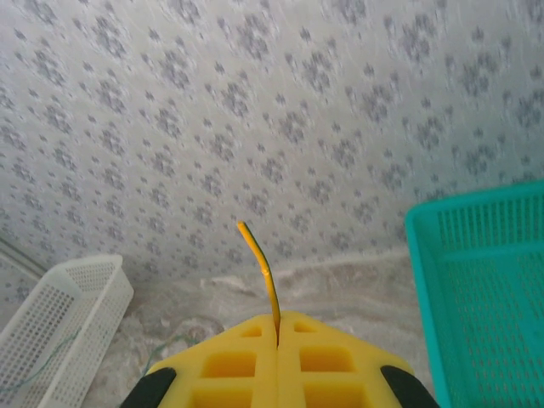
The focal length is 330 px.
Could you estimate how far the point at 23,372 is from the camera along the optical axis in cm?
73.0

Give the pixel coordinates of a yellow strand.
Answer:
(270, 284)

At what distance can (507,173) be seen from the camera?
0.471m

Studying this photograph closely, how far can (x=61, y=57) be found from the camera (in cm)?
44.3

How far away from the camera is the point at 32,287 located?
851 mm

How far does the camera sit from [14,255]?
2.667 ft

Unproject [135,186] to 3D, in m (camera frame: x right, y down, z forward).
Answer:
(-0.250, -0.032, 0.602)

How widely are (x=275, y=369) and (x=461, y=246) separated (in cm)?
56.1

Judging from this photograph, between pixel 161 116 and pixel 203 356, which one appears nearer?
pixel 203 356

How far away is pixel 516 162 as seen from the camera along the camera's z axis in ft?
1.498

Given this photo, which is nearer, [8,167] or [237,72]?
[237,72]

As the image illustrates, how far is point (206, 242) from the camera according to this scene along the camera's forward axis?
0.692m

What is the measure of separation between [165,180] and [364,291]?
0.396 meters

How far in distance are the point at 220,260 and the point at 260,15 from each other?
1.650 feet

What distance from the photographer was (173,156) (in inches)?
21.19

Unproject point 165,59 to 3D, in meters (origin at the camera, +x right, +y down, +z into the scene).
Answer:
(-0.138, -0.187, 0.423)

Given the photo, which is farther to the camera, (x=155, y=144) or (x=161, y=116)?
(x=155, y=144)

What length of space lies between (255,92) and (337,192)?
209 mm
